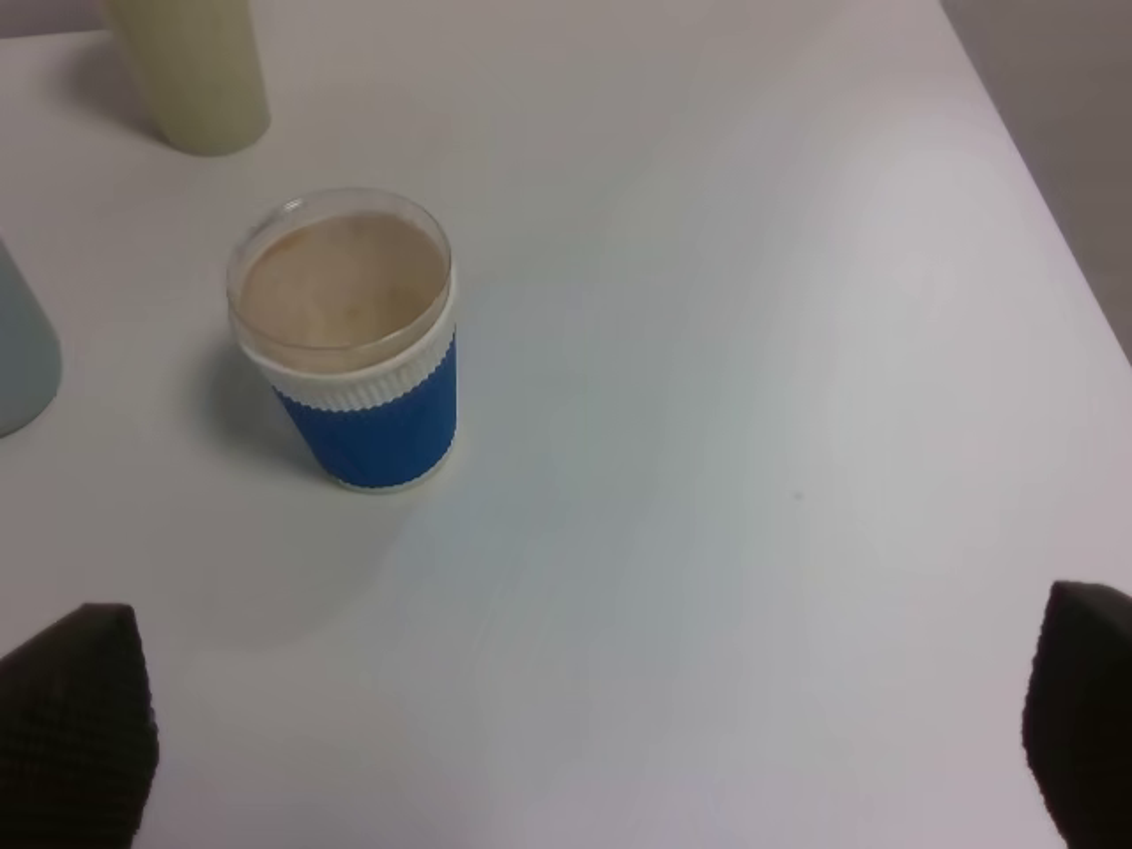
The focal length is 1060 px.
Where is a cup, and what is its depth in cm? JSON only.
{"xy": [372, 405], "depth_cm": 34.4}
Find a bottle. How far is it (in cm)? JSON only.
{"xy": [29, 345], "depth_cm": 40.8}
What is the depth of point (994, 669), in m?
0.353
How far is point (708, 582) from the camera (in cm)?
37.4
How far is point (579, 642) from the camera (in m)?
0.361
